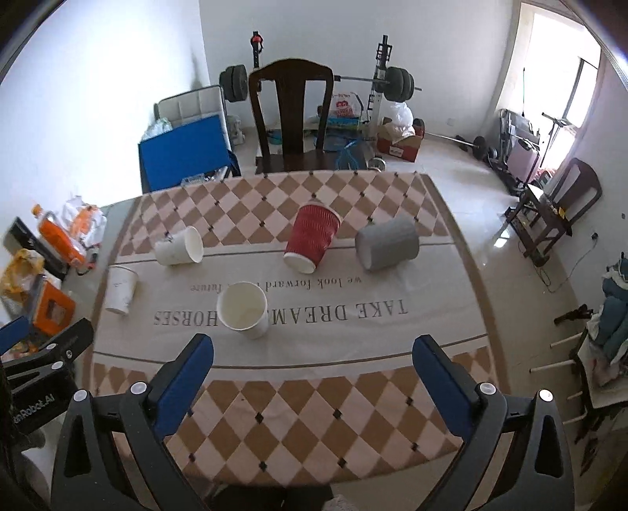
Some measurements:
(1) Which side of centre, right or left, is the only one the white paper cup at (181, 247) is absent from?
Solution: Right
(2) If this picture were rotated 180 degrees, would the white paper cup at (181, 247) end up to the right or left of the grey cup at (389, 243)?
Solution: Right
